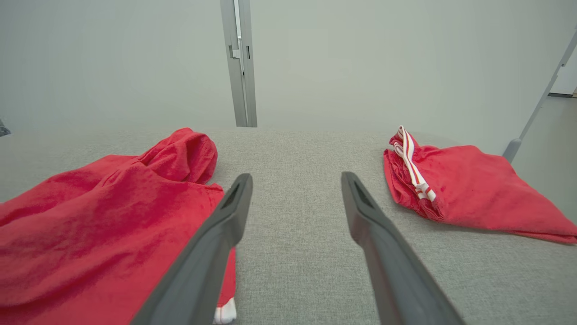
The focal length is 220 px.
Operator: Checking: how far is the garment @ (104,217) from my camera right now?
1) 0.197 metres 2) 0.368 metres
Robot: 1
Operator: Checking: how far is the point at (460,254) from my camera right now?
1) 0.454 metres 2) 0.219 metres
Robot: 2
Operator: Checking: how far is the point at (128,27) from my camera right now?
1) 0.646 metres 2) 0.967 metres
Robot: 1
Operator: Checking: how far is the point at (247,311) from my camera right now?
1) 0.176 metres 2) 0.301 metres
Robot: 1
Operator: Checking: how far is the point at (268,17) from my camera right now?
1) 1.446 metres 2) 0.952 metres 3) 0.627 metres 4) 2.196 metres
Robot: 3
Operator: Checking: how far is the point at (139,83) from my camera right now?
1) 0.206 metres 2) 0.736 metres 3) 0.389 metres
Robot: 2
